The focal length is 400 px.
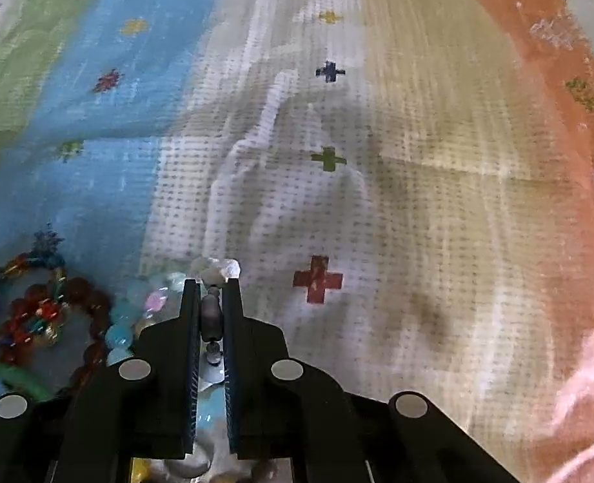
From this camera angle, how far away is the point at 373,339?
6.16 inches

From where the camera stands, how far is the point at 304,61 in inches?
8.30

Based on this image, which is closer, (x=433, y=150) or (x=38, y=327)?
(x=38, y=327)

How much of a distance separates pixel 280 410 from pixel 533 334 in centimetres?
13.7

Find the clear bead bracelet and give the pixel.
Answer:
(218, 271)

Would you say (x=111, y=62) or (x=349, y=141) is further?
(x=111, y=62)

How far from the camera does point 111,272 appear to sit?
17.3 centimetres

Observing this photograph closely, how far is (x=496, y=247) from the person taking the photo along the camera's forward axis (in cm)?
16.8

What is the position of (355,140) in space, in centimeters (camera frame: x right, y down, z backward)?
(3.0, -4.8, -18.8)

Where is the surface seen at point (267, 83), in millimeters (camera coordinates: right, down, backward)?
(-14, -86, -205)

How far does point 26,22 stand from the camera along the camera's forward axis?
0.827 ft

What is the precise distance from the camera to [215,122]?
0.197 meters

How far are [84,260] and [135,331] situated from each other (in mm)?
53

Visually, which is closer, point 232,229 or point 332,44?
point 232,229

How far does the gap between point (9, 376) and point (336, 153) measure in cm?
18.2

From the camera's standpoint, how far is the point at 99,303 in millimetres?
166

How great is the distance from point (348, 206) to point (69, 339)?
0.473 feet

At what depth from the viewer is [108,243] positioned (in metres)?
0.178
